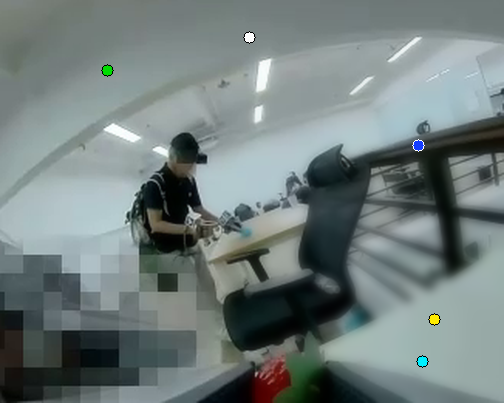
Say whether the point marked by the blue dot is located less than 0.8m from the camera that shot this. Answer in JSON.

{"result": true}

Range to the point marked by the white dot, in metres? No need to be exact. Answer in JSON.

{"result_m": 2.00}

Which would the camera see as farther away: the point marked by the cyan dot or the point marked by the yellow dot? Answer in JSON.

{"result": "point marked by the yellow dot"}

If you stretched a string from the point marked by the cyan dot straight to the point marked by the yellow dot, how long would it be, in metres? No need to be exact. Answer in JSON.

{"result_m": 0.08}

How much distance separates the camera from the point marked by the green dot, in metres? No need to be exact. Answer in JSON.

{"result_m": 1.92}

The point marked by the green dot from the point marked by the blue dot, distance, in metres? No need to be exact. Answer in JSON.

{"result_m": 2.46}

